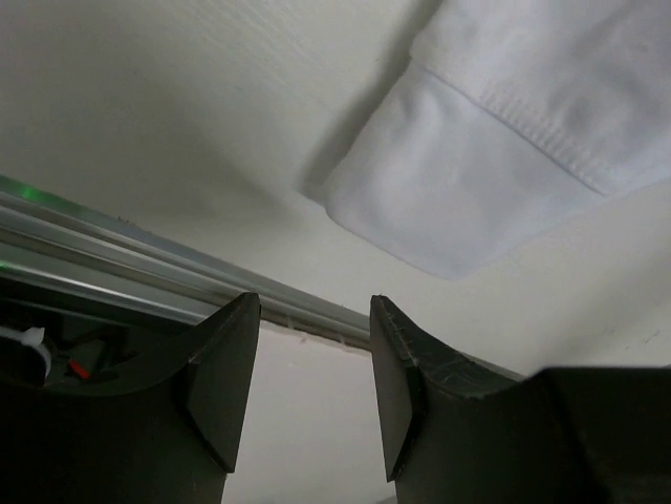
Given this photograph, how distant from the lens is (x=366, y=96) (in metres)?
0.149

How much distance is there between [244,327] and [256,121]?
73 mm

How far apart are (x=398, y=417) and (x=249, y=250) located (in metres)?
0.128

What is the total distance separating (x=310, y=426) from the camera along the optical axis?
41.6cm

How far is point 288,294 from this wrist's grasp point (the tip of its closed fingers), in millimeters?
87

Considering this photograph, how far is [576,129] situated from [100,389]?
148 millimetres

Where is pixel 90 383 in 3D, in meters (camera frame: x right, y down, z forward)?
(-0.040, 0.021, 0.068)

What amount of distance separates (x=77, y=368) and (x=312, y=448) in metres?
0.331

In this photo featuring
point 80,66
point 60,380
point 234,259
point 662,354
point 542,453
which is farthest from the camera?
point 662,354

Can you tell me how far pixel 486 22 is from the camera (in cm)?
12.6

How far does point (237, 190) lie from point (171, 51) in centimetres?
5.9

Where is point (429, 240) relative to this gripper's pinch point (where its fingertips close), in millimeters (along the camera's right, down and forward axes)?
(46, -23, 14)

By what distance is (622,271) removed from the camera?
32.6cm

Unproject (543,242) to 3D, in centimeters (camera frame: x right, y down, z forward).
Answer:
(13.8, -0.9, 26.0)

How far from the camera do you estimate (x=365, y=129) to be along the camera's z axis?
147 mm

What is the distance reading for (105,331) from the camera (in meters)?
0.208

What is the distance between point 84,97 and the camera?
0.126 metres

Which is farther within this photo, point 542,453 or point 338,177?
point 338,177

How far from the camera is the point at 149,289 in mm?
207

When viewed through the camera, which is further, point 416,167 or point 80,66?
point 416,167

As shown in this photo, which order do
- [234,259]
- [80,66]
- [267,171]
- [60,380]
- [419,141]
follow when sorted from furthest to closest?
1. [60,380]
2. [234,259]
3. [267,171]
4. [419,141]
5. [80,66]

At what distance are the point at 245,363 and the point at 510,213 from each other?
0.108 meters

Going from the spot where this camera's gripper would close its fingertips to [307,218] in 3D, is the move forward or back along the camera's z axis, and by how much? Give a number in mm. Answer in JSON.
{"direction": "forward", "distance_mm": 42}

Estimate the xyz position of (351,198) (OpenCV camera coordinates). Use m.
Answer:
(0.009, -0.021, 0.152)

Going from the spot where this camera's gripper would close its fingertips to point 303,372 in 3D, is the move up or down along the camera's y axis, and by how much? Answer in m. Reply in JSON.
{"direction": "down", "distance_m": 0.070}

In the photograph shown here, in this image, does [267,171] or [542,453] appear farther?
[267,171]

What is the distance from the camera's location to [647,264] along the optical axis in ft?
1.075
